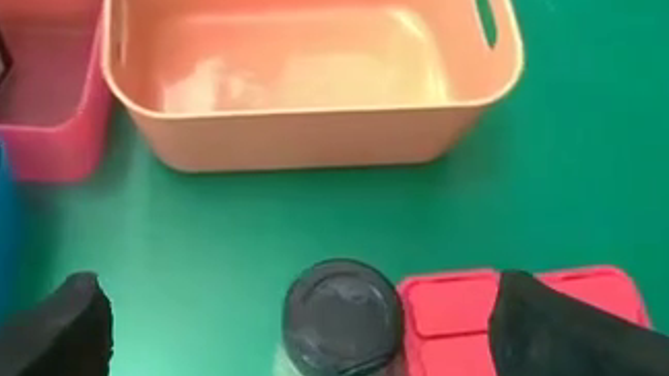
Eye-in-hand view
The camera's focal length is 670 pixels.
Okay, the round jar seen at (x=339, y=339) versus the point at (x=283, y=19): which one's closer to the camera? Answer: round jar seen at (x=339, y=339)
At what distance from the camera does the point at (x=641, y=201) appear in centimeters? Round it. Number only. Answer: 42
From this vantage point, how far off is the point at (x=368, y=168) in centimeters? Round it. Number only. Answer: 40
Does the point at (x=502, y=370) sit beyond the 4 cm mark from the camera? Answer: Yes
